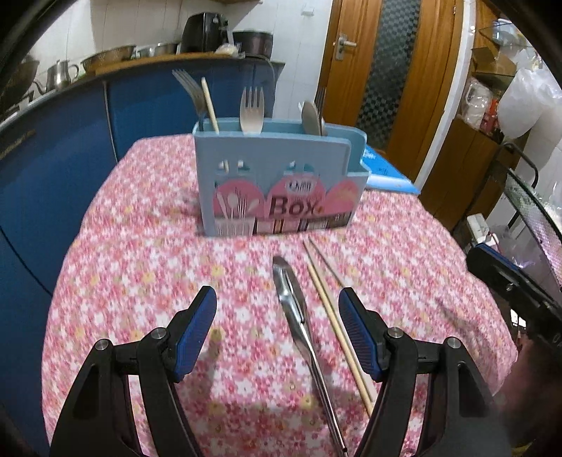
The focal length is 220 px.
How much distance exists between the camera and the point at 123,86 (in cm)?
34.4

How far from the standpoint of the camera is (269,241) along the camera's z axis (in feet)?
0.756

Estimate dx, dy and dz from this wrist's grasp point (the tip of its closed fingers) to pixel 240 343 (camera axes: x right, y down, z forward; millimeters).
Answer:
(-31, 50, 19)

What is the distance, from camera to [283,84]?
1.254 m

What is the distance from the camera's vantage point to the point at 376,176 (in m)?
0.371

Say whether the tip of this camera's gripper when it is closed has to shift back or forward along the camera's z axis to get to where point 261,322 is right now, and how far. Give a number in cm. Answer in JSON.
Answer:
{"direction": "forward", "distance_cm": 3.5}

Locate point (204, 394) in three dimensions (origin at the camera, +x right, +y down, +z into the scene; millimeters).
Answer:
(-54, 114, 116)

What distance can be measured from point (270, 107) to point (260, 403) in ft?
5.049

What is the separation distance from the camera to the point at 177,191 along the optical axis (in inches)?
10.84

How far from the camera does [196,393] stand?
0.116m

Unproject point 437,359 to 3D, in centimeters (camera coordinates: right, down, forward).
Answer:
(6.0, 4.8, 5.6)

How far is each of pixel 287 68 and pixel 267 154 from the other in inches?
57.34

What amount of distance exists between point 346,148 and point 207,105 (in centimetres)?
14.6

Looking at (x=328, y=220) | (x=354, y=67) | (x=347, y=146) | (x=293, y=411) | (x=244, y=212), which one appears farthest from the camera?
(x=354, y=67)

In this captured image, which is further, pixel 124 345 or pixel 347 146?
pixel 347 146

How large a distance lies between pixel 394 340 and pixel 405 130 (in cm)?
153.4

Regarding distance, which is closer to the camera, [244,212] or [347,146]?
[347,146]

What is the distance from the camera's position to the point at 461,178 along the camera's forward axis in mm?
837

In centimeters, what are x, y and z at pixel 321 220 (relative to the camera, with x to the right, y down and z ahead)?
(4.8, -1.6, 24.8)

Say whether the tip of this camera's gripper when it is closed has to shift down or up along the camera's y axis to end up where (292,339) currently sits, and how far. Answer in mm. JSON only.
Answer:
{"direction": "down", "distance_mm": 48}

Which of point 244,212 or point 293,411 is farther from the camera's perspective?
point 244,212

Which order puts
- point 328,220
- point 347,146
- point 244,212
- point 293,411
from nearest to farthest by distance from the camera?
point 293,411 → point 347,146 → point 244,212 → point 328,220

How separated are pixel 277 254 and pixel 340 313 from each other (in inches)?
4.60

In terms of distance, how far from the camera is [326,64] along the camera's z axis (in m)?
1.030

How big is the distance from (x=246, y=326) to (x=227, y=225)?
4.19 inches

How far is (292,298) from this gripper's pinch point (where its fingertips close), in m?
0.058

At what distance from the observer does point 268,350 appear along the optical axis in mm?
149
